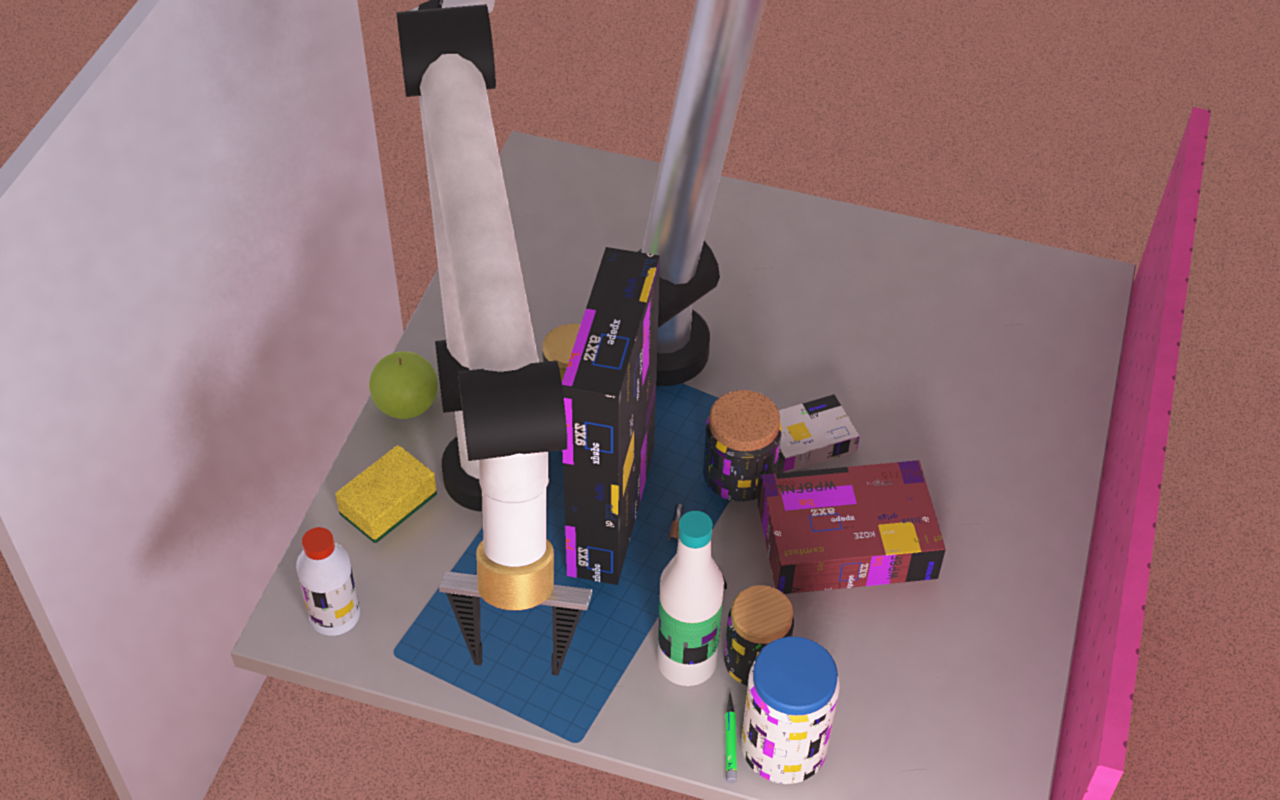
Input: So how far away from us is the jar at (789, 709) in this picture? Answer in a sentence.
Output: I'd estimate 4.9 feet.
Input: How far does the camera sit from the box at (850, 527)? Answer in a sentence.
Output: It's about 5.7 feet away.
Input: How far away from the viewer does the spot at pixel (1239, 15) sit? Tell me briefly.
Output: About 11.2 feet from the camera.
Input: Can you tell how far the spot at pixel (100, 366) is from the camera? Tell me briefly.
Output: 5.7 feet from the camera.
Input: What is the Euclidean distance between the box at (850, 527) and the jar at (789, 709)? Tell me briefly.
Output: Around 0.9 feet.
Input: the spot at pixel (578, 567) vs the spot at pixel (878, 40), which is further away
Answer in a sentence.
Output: The spot at pixel (878, 40) is further away.
